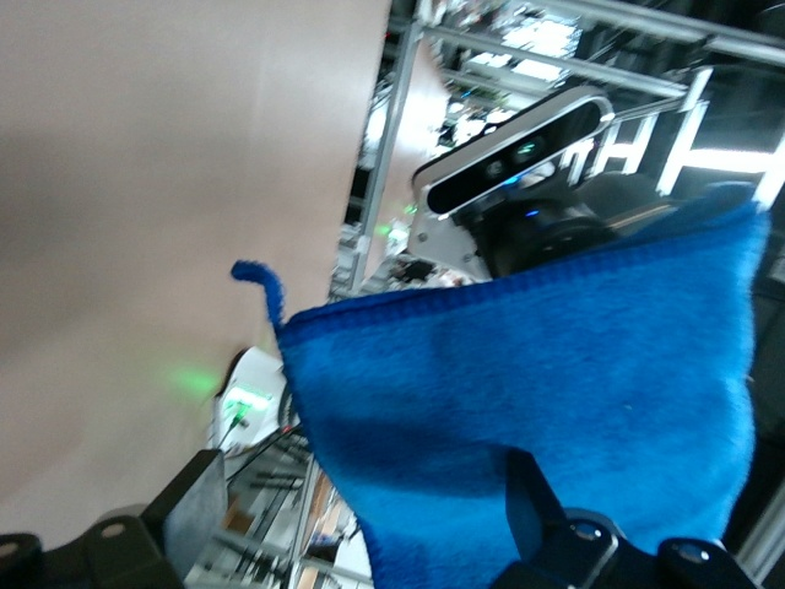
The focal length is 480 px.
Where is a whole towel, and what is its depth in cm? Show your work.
Position in the image: (601, 361)
Endpoints: (306, 434), (749, 362)
Apparent span = sqrt((749 - 306)**2 + (434 - 362)**2) = 449 px
True span ~ 13.9 cm
Depth = focal length * true span / apparent span = 480 * 13.9 / 449 = 14.9 cm
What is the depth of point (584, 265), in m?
0.137
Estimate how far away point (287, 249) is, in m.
1.068
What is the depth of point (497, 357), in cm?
14.2
